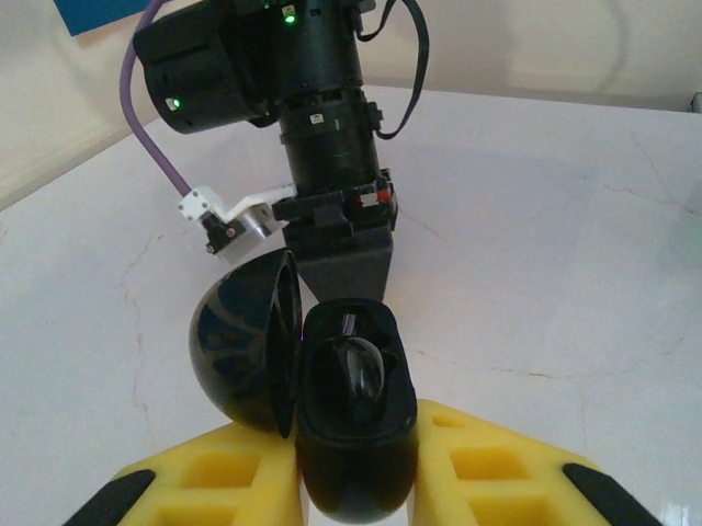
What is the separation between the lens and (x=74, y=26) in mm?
554

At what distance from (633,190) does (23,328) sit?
55.8 cm

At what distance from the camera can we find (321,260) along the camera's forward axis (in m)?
0.255

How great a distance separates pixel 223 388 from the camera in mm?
65

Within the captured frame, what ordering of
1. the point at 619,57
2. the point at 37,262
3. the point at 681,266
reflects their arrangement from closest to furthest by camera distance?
the point at 681,266 < the point at 37,262 < the point at 619,57

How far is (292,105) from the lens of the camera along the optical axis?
252 millimetres

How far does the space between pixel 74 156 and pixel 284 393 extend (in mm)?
655

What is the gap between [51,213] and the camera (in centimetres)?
48.0

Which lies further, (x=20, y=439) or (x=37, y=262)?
(x=37, y=262)

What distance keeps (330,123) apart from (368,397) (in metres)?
0.208

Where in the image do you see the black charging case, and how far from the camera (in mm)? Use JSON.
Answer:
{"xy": [357, 411], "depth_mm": 65}

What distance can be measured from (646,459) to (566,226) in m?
0.205

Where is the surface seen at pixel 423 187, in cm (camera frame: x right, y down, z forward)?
(7.4, -7.5, 44.6)

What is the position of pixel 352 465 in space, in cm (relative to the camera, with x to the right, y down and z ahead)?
(0.0, 3.0, 6.4)

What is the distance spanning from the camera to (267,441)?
7.1 centimetres

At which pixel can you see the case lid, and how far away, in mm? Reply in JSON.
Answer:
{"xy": [236, 351], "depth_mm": 65}

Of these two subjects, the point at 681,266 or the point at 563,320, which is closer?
the point at 563,320

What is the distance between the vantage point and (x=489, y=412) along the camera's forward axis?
261mm

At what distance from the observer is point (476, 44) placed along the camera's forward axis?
0.620 m
